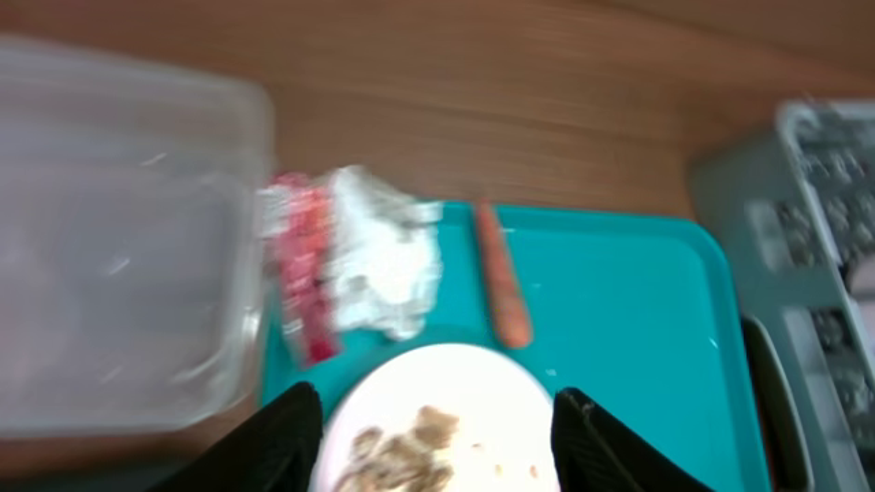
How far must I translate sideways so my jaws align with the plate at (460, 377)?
0.6 in right.
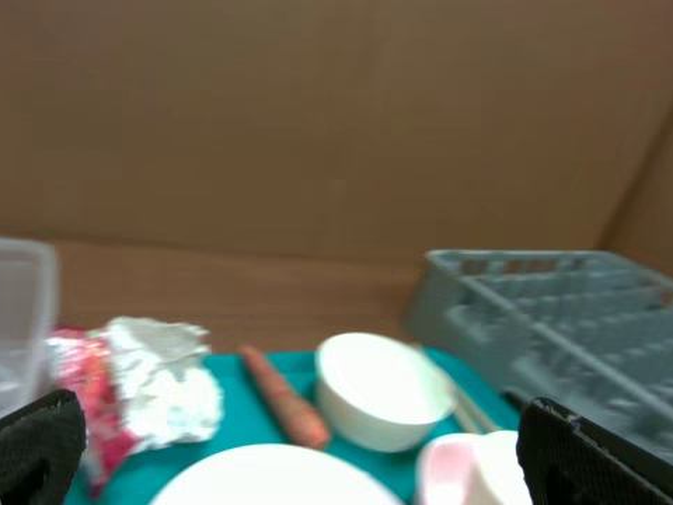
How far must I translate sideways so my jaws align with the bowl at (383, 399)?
2.9 in right.
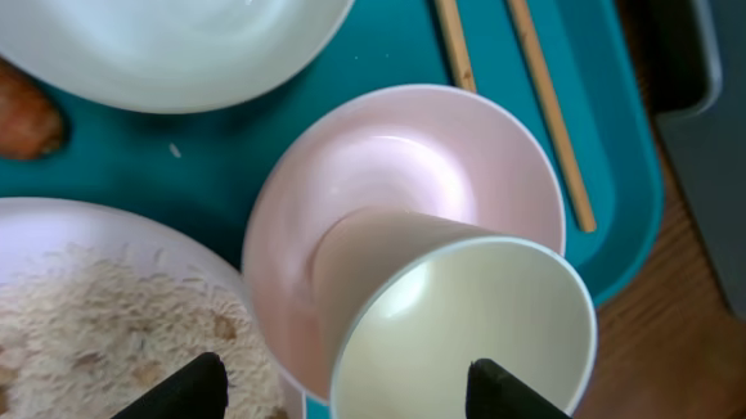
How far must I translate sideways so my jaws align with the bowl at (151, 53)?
2.6 in left.
